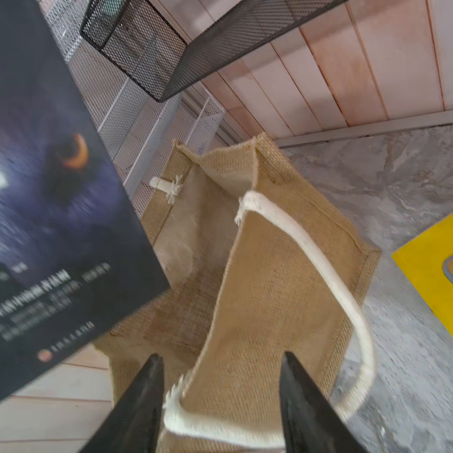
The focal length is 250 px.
Along where the gripper points, the separation between its tips and the canvas bag seen at (267, 293) is 11.3 centimetres.
The lateral move that lines the hand up with the canvas bag seen at (267, 293) is 3.7 centimetres right.
